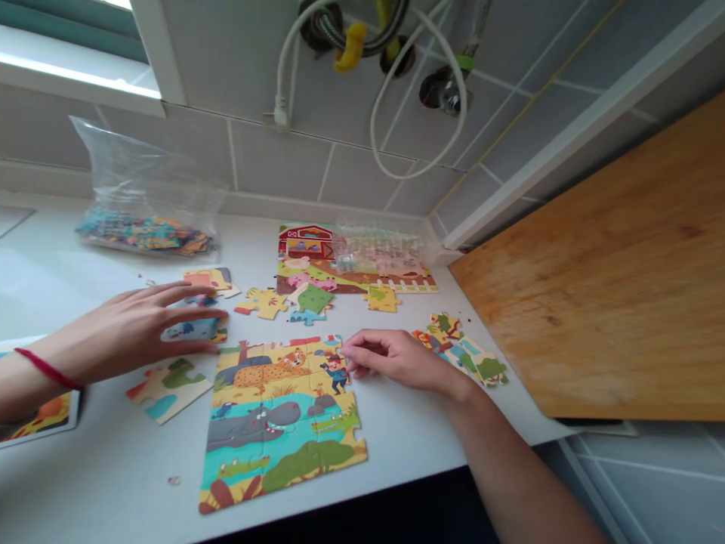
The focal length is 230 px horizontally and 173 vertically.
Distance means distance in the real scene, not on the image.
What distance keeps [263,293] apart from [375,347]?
0.198 meters

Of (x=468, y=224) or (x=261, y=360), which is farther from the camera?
(x=468, y=224)

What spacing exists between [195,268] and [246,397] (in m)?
0.253

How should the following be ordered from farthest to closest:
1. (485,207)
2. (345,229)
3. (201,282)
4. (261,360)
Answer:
1. (345,229)
2. (485,207)
3. (201,282)
4. (261,360)

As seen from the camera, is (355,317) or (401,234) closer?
(355,317)

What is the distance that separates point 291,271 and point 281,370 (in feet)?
0.646

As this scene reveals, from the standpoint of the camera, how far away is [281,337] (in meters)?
0.328

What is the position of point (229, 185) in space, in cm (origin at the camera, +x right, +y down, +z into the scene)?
(-23.8, -20.5, 40.8)

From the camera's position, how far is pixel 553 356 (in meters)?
0.357

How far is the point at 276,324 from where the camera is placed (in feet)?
1.113

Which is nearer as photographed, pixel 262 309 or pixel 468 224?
pixel 262 309

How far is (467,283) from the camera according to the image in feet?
1.622

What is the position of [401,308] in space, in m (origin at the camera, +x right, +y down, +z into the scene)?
(0.069, 0.086, 0.422)

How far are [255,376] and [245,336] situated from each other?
6.6 centimetres

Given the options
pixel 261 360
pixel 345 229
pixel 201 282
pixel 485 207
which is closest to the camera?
pixel 261 360

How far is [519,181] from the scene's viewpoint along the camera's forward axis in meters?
0.350

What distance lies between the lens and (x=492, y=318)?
44.2 centimetres

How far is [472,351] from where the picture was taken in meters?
0.400

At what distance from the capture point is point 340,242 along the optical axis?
0.471 metres

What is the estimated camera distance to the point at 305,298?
375mm

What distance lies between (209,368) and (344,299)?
21.2 cm

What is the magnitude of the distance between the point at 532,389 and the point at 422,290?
258 mm

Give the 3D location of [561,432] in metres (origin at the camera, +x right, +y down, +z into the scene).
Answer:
(0.282, 0.301, 0.350)
